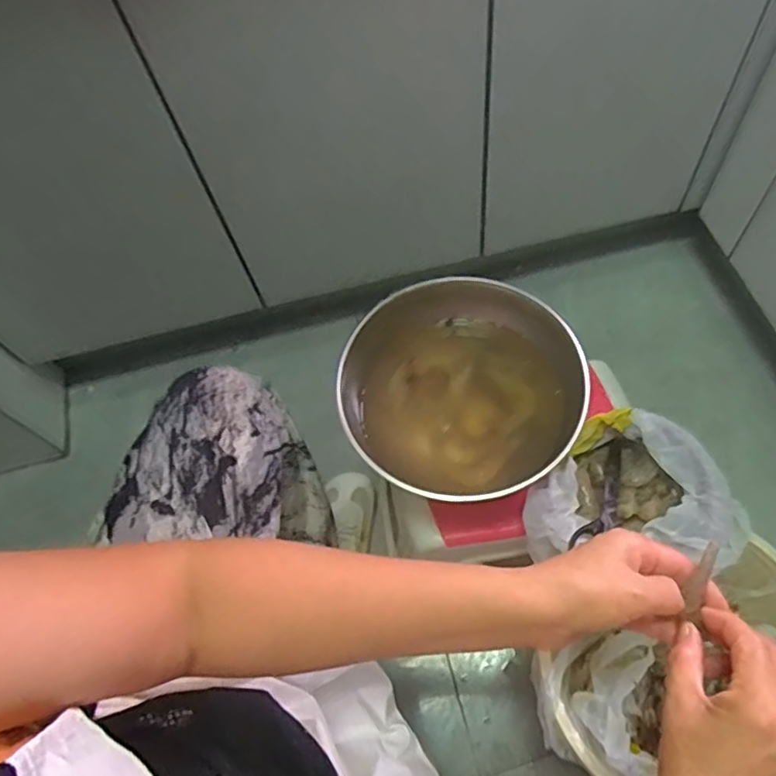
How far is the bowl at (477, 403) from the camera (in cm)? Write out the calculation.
Endpoints: (334, 389), (589, 389)
Actual span ≈ 27.9 cm
Span in the image = 589 - 334 = 255 px
Focal length ≈ 610 px
Depth = focal length · actual span / span in the image = 610 · 27.9 / 255 = 66.7 cm
